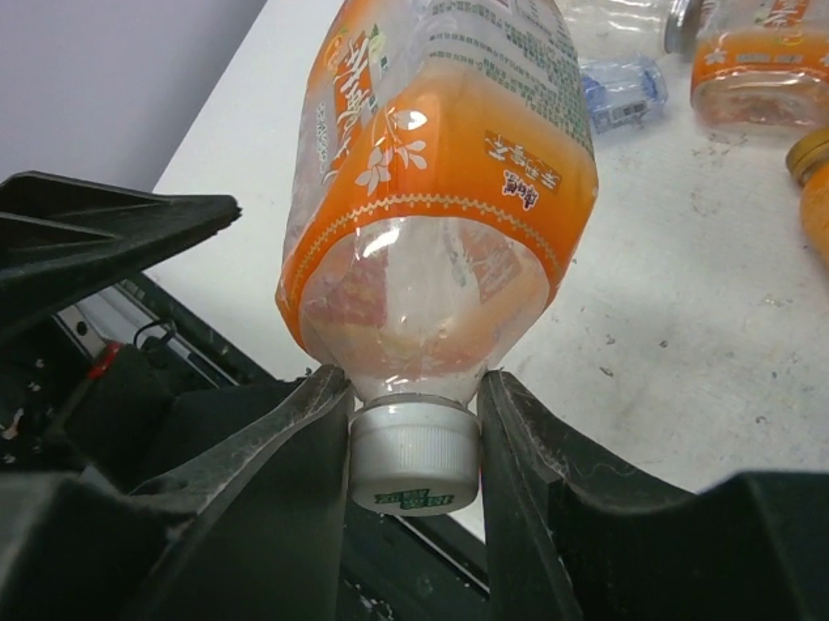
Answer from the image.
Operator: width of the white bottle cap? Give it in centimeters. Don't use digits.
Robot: Three centimetres
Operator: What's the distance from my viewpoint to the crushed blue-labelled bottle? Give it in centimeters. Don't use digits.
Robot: Forty-five centimetres
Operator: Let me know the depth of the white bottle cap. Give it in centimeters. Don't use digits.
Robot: Twelve centimetres
